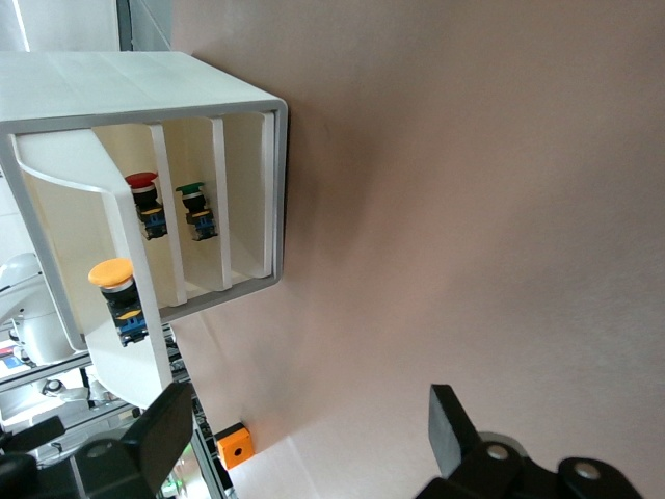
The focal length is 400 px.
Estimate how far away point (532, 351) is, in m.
0.303
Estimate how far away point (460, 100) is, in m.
0.300
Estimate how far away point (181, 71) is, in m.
0.554
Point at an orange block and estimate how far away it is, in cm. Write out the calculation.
Location: (234, 446)
Edges: (226, 429), (243, 461)
Apparent size = √((243 - 226)² + (461 - 429)²) = 36 px
Physical size ≈ 9.4 cm
Depth = focal length × physical size / apparent size = 400 × 9.4 / 36 = 104.4 cm
